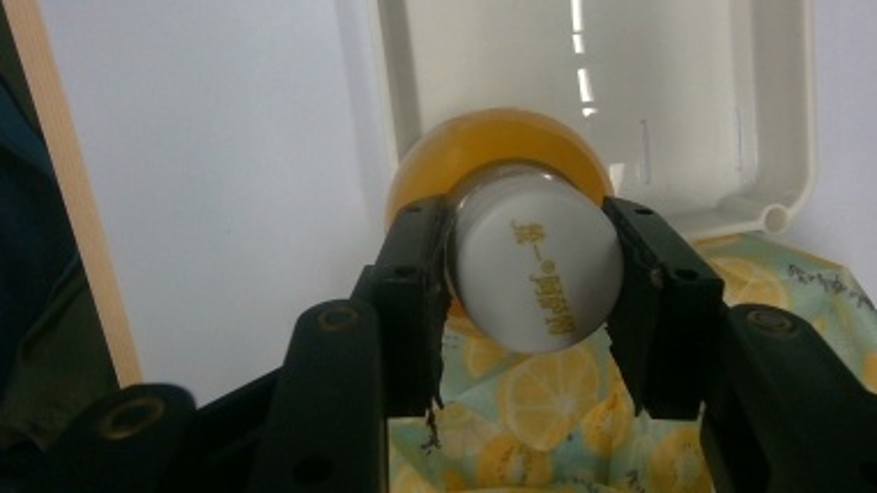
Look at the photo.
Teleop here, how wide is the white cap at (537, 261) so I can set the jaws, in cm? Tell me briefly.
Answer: 3.1 cm wide.
